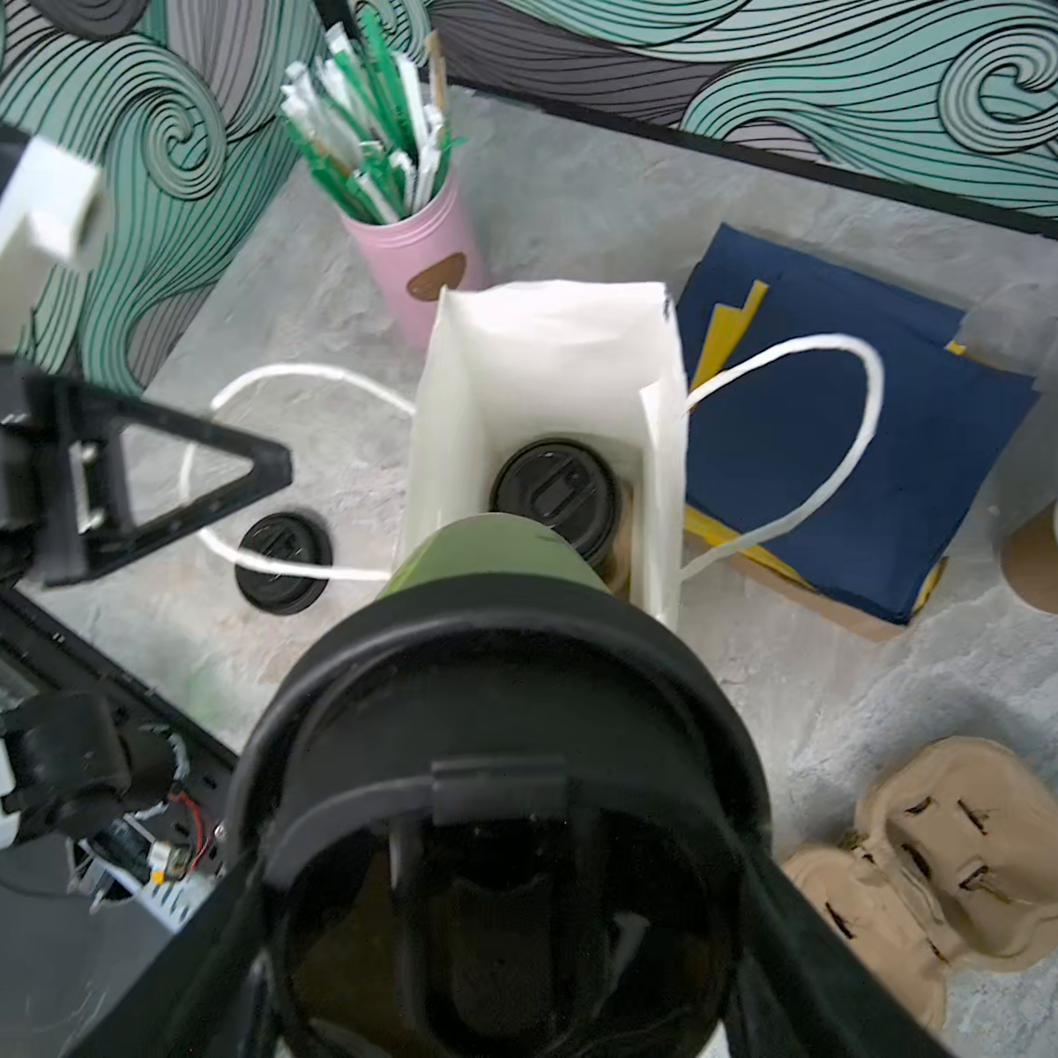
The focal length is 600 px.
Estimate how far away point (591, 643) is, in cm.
8.5
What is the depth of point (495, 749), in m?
0.070
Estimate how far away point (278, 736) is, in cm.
8.8
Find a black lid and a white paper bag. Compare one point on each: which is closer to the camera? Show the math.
Black lid: pixel (556, 487), depth: about 39.1 cm
White paper bag: pixel (550, 358), depth: about 34.1 cm
Depths: 34.1 < 39.1
Closer to the camera: white paper bag
